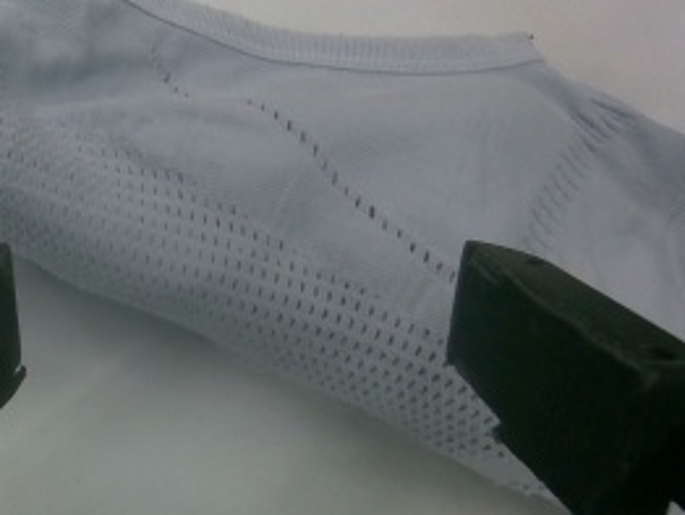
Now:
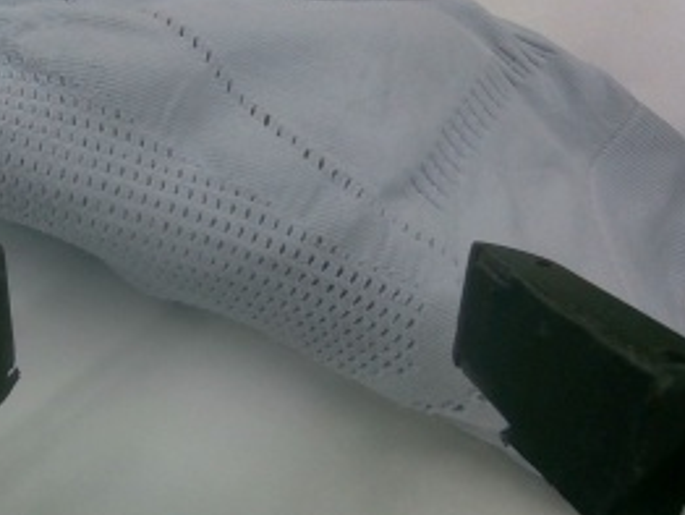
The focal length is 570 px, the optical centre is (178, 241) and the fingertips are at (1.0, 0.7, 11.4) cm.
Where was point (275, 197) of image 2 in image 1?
[384, 290]
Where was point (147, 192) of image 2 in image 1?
[263, 284]
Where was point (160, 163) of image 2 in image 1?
[273, 256]
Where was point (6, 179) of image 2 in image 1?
[132, 274]
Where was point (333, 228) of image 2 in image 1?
[440, 321]
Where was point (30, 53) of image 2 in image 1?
[148, 150]
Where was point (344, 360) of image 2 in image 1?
[442, 440]
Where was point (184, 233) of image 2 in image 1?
[297, 324]
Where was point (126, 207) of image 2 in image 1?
[243, 300]
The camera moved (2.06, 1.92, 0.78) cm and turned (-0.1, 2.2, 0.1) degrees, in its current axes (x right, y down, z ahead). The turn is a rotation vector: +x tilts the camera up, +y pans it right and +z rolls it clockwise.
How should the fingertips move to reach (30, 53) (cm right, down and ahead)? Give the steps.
Same point in image 1: (148, 150)
Lens distortion: small
Corrected for the turn = (148, 150) rotated by (0.1, -2.2, -0.1) degrees = (126, 149)
Shift in x = 126 − 30 = 96 px
Pixels from centre = 126 − 178 = -52 px
Depth = (focal length × move right − pixels from centre × move ahead) / shift = (570 × 2.06 − (-52) × 0.78) / 96 = (1174.2 − (-40.56)) / 96 = 1214.76 / 96 = 12.7 cm
Right of the camera = (x − centre x) × depth / focal length = (30 − 178) × 12.7 / 570 = -3.3 cm
Down from the camera = (y − centre y) × depth / focal length = (53 − 241) × 12.7 / 570 = -4.2 cm
Offset = (right, down, depth) − fingertips = (-3.3, -4.2, 12.7) − (1.0, 0.7, 11.4) = (-4.3, -4.9, 1.3) cm
Is that point where the fingertips would close? no
